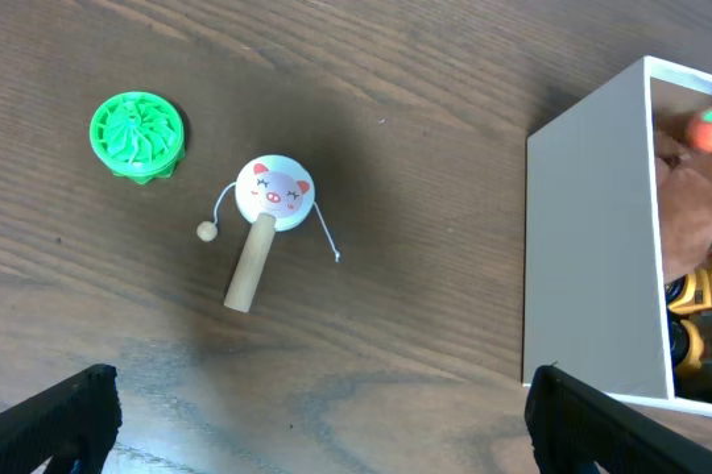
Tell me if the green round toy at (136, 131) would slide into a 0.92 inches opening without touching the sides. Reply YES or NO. NO
